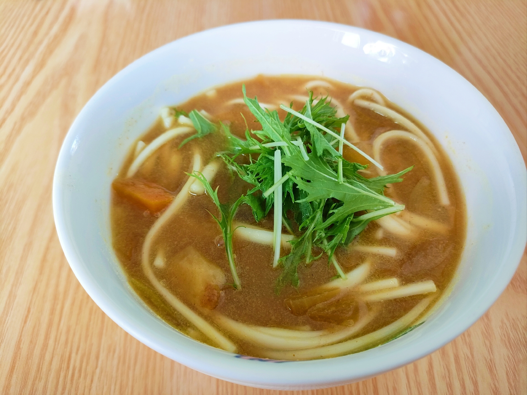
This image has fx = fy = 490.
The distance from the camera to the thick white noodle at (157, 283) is 18.2 cm.
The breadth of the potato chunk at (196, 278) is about 1.7 cm.
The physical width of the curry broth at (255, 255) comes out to 14.1 cm.
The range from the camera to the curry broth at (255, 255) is 18.9 cm.
